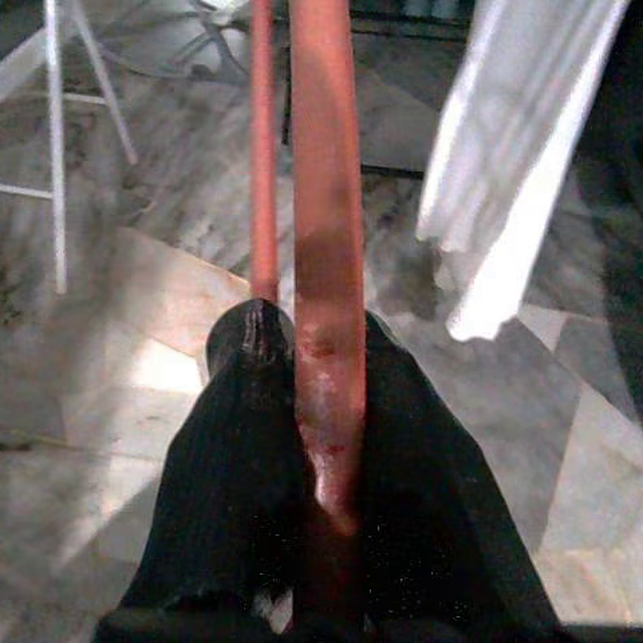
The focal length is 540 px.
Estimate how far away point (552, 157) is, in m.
0.627
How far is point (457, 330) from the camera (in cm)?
90.3
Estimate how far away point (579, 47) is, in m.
0.551
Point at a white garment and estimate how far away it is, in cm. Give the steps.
Position in the image: (525, 83)
Edges: (438, 133), (563, 177)
Apparent span = √((563 - 438)² + (177 - 133)²) = 133 px
True span ≈ 15.7 cm
Depth = focal length × true span / apparent span = 540 × 15.7 / 133 = 63.7 cm
